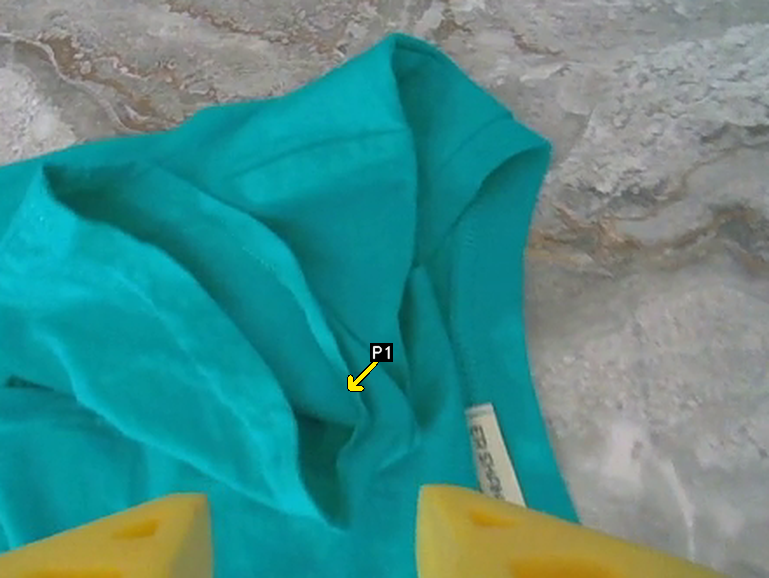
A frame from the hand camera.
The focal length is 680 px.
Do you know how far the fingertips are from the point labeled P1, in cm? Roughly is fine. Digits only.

11

